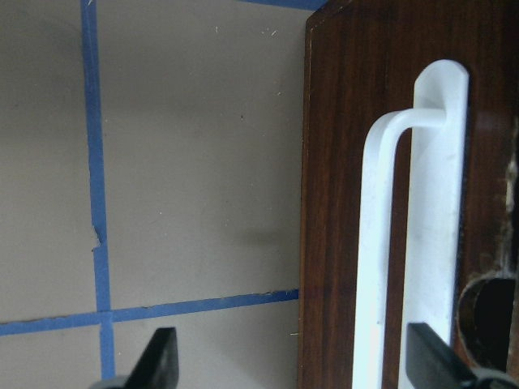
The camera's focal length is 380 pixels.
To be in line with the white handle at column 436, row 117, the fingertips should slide 6.0 centimeters to the right.
